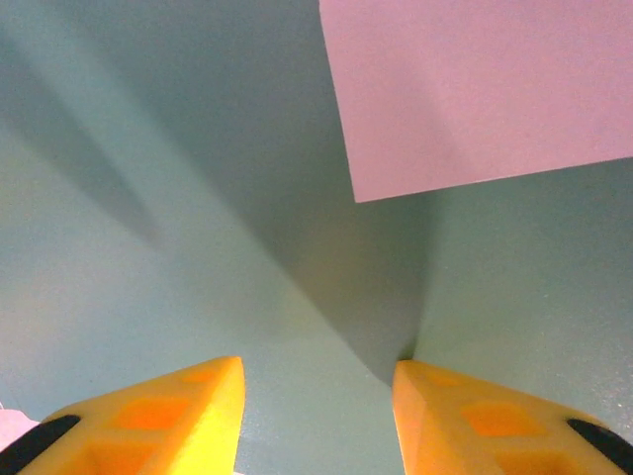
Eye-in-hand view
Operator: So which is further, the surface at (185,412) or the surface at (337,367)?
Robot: surface at (337,367)
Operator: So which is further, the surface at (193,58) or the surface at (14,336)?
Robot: surface at (14,336)
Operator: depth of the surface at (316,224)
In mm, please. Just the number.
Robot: 78
